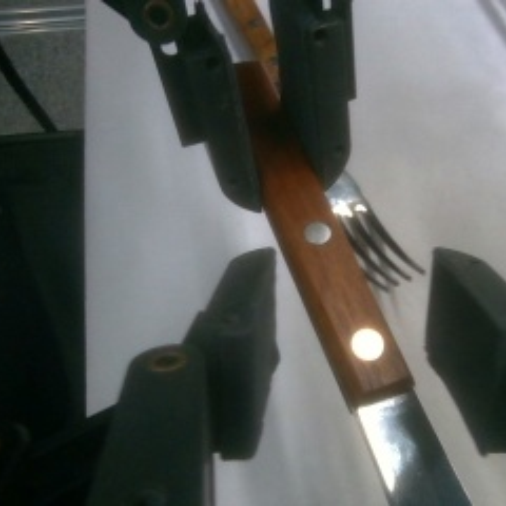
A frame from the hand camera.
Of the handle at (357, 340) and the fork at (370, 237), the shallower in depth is the handle.
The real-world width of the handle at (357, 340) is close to 1.3 cm.
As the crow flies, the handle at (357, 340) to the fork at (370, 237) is 9.2 cm.
